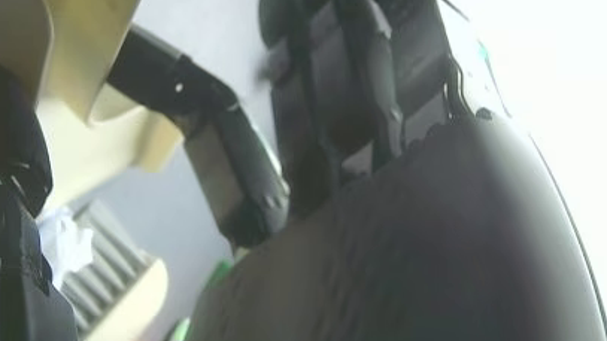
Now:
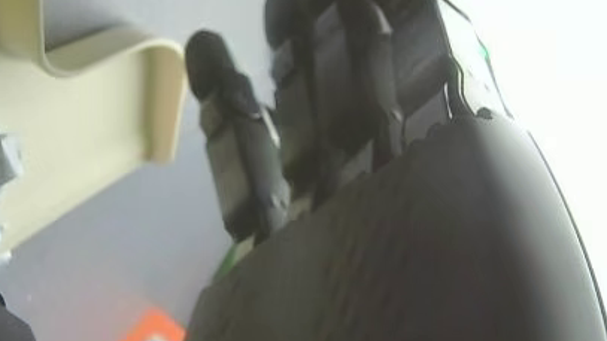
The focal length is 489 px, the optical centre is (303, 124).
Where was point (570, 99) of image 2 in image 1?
[542, 121]
